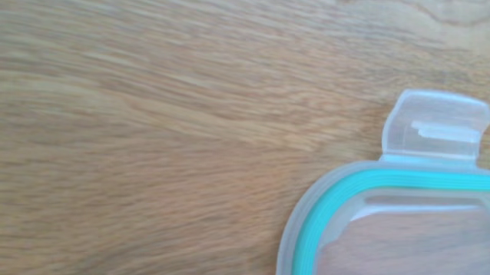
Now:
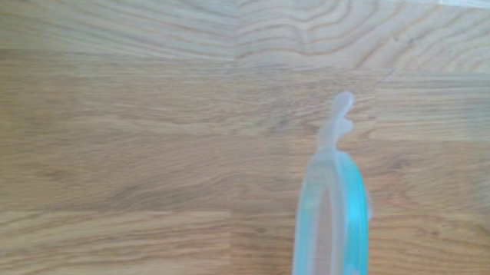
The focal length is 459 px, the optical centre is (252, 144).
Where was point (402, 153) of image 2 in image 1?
out of view
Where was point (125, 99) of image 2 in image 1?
[119, 47]
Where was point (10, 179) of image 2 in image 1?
out of view
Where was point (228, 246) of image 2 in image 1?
out of view
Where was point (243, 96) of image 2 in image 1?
[340, 78]
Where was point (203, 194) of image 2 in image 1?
[257, 267]
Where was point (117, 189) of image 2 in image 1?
[83, 256]
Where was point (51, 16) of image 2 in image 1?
out of view
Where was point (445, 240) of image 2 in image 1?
out of view
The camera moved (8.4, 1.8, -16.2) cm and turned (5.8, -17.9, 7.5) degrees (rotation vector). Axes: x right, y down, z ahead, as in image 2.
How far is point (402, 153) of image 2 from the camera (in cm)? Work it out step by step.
Same point in image 1: out of view, so can't triangulate
Estimated depth ≈ 32.2 cm
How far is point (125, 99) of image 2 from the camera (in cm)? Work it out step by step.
Same point in image 1: (119, 47)
Lens distortion: small
Without the rotation = (119, 47) rotated by (-5.8, 17.9, -7.5) degrees = (259, 106)
Disparity in x = 259 − 125 = 134 px
Pixels from centre = 259 − 252 = 7 px
Depth = (focal length × move right − pixels from centre × move ahead) / disparity = (459 × 8.4 − 7 × (-16.2)) / 134 = (3855.6 − (-113.4)) / 134 = 3969 / 134 = 29.6 cm
